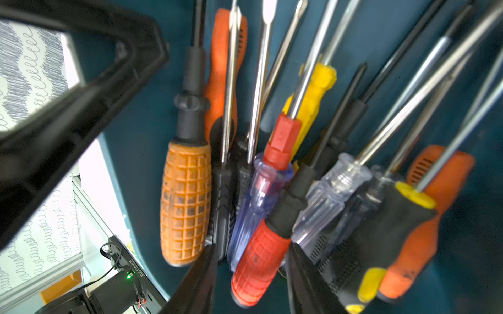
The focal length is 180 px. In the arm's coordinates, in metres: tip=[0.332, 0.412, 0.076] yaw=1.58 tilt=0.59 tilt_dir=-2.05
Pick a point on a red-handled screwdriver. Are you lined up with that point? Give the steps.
Red-handled screwdriver: at (261, 261)
Where the gripper would land: (250, 254)
Gap right in the image: about 0.008 m
Gap up in the image: about 0.002 m
Image right, in the arm's axes = (cos(yaw), sin(yaw)) = (cos(1.58), sin(1.58)) = (-0.009, 1.000)
Image up, in the arm's axes = (-sin(yaw), cos(yaw)) = (-1.000, -0.009)
Move = gap right * image right + gap up * image up = 0.008 * (-0.009, 1.000) + 0.002 * (-1.000, -0.009) = (-0.002, 0.008) m
Target = tip + move = (0.332, 0.412) + (-0.002, 0.008) = (0.330, 0.420) m
Length of the move = sqrt((-0.002)^2 + 0.008^2) = 0.008 m
Lined up (within 0.02 m)? 0.008 < 0.02, so yes
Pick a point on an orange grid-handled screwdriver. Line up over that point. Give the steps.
Orange grid-handled screwdriver: at (187, 203)
Where the gripper would land: (250, 254)
Gap right in the image: about -0.029 m
Gap up in the image: about 0.027 m
Image right, in the arm's axes = (cos(yaw), sin(yaw)) = (cos(1.58), sin(1.58)) = (-0.009, 1.000)
Image up, in the arm's axes = (-sin(yaw), cos(yaw)) = (-1.000, -0.009)
Move = gap right * image right + gap up * image up = -0.029 * (-0.009, 1.000) + 0.027 * (-1.000, -0.009) = (-0.027, -0.029) m
Target = tip + move = (0.332, 0.412) + (-0.027, -0.029) = (0.305, 0.383) m
Length of the move = sqrt((-0.027)^2 + (-0.029)^2) = 0.040 m
Lined up to begin with (within 0.02 m)? 0.040 >= 0.02, so no
